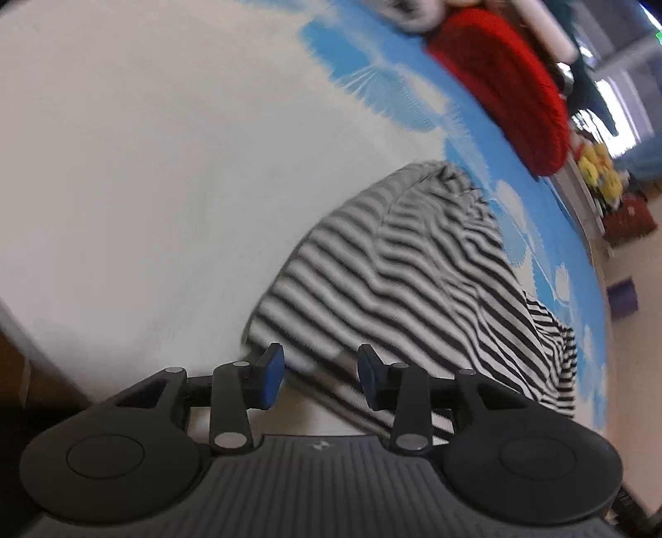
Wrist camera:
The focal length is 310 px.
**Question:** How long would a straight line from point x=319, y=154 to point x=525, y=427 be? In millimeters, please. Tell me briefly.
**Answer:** I'd say 261 mm.

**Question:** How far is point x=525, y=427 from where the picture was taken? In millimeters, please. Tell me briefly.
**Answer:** That's 56 mm.

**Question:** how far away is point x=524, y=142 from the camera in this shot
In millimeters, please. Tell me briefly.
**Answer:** It's roughly 722 mm from the lens.

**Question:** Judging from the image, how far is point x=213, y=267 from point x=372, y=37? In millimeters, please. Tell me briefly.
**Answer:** 553 mm or so.

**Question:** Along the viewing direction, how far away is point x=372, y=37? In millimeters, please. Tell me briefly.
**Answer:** 458 mm from the camera.

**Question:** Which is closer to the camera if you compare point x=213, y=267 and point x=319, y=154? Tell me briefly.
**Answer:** Point x=213, y=267, by the look of it.

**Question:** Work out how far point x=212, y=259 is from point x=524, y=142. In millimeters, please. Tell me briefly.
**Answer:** My estimate is 952 mm.

